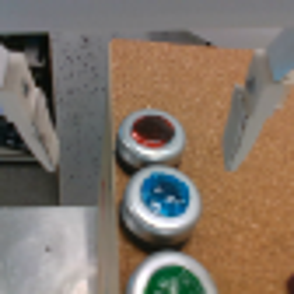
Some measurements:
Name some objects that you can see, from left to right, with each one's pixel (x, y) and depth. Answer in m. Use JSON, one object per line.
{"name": "silver jar with red top", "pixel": [148, 134], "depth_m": 0.353}
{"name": "silver jar with blue top", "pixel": [159, 204], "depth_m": 0.305}

